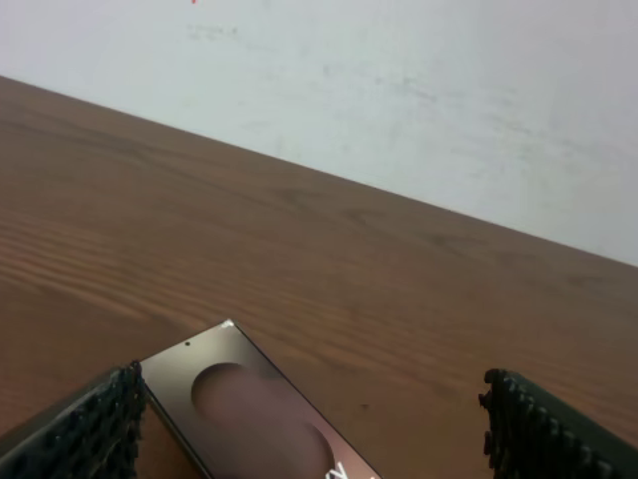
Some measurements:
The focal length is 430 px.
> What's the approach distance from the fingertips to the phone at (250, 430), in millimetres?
I'd say 105 millimetres.
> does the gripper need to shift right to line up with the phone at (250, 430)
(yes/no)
No
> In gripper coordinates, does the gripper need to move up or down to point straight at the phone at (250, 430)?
Go down.
